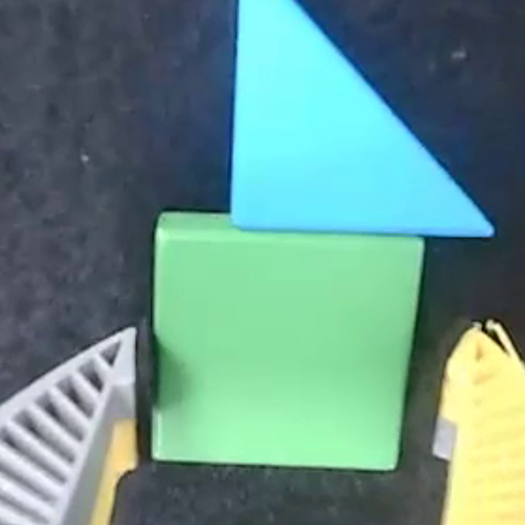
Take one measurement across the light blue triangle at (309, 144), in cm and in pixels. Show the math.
Real size ≈ 2.4 cm
Opposite edges: (229, 215), (374, 88)
Apparent size = √((374 - 229)² + (215 - 88)²) = 193 px
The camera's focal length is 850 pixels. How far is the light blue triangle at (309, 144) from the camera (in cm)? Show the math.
Depth = focal length × real size / apparent size = 850 × 2.4 / 193 = 10.6 cm
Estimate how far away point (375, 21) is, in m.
0.11
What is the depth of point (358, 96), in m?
0.11
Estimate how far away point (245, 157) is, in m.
0.11
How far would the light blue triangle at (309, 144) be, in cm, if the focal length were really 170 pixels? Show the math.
Depth = focal length × real size / apparent size = 170 × 2.4 / 193 = 2.1 cm
